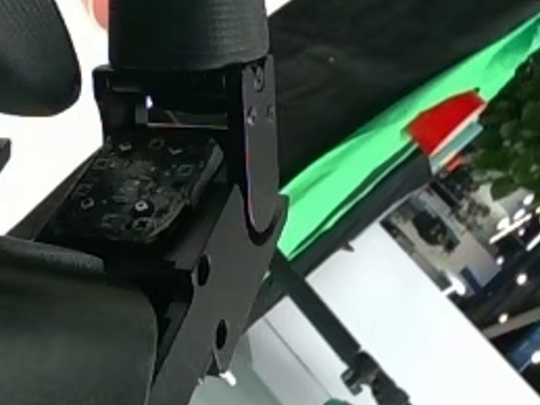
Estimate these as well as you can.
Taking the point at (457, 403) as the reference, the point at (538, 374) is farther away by 378 cm.
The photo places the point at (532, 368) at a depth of 583 cm.
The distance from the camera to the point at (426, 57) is 93 cm.
